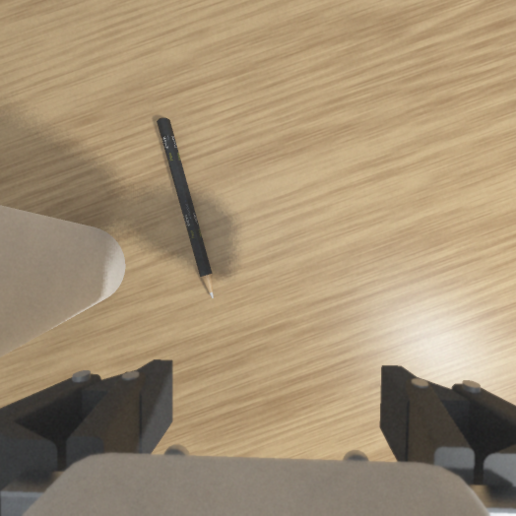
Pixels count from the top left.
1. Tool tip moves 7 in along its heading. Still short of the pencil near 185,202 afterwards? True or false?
false
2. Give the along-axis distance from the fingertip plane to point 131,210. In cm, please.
8.6
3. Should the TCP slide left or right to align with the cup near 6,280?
left
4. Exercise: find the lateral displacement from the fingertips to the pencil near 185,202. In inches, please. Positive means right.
-2.4
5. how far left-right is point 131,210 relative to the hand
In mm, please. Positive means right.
-100
